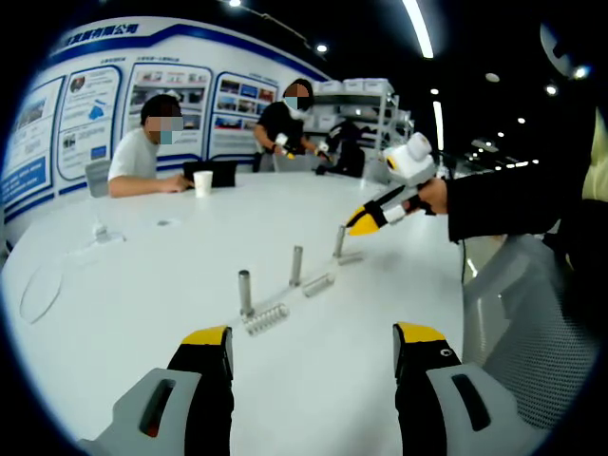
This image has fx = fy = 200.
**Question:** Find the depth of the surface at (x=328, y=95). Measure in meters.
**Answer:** 2.349m

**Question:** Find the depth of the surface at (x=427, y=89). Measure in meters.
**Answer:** 2.847m

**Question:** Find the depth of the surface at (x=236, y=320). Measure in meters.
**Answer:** 0.200m

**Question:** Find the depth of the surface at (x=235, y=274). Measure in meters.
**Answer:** 0.278m

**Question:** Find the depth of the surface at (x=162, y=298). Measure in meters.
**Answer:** 0.198m

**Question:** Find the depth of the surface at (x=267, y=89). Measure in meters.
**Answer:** 2.220m

